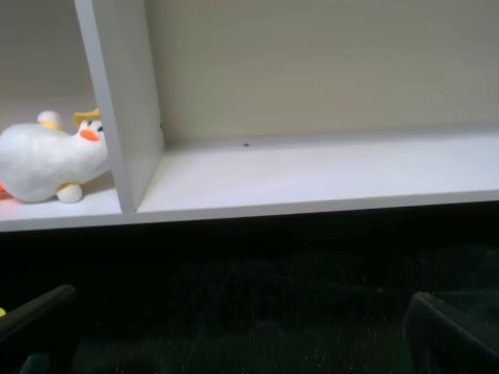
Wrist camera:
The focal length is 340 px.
* **the white plush duck at pixel [48, 160] distance from fingertips:** 0.29 m
